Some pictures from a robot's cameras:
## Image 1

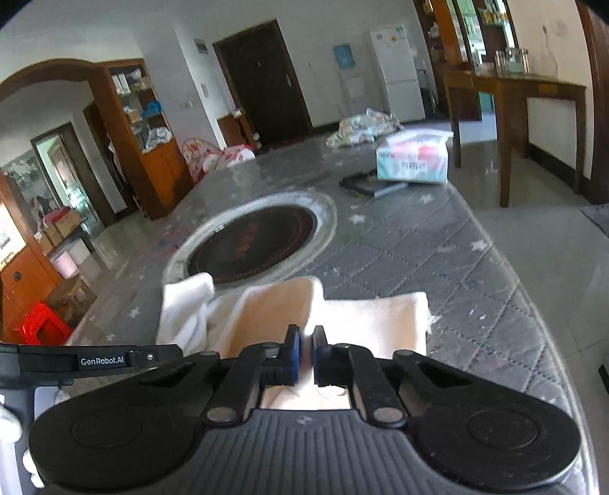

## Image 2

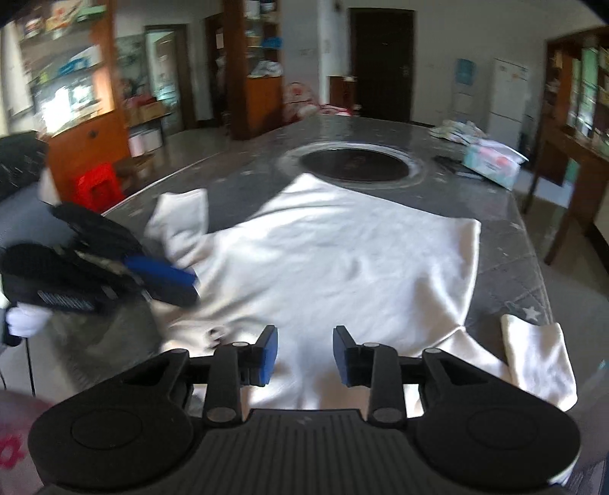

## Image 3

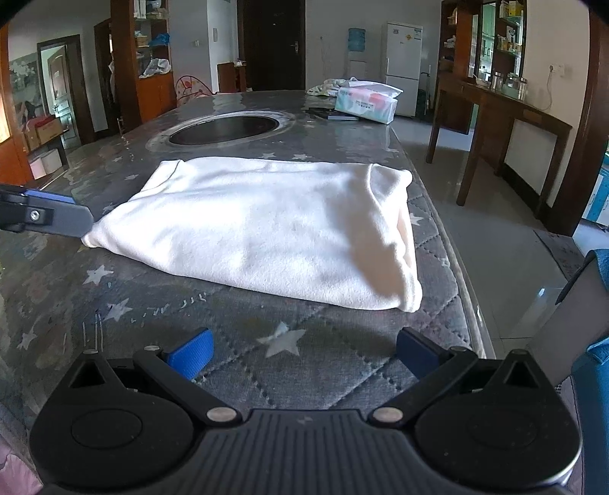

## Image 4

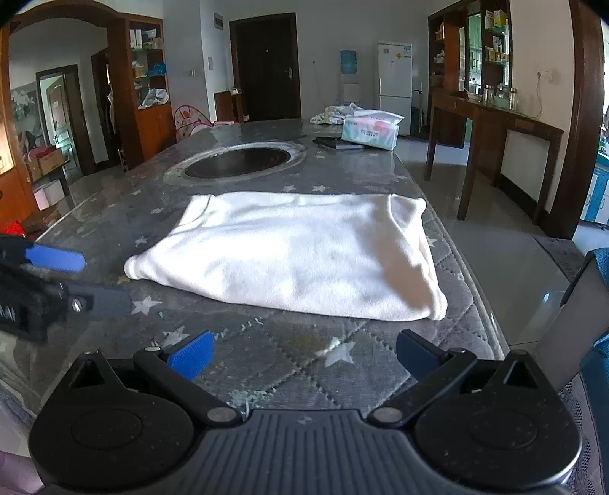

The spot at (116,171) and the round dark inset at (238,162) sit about 4.1 metres from each other.
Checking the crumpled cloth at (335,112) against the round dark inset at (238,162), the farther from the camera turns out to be the crumpled cloth.
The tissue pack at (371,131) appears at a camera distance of 0.6 metres.
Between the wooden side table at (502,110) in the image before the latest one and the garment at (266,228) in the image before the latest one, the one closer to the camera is the garment.
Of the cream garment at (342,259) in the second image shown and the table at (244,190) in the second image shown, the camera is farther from the table.
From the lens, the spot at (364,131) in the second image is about 0.8 metres away.
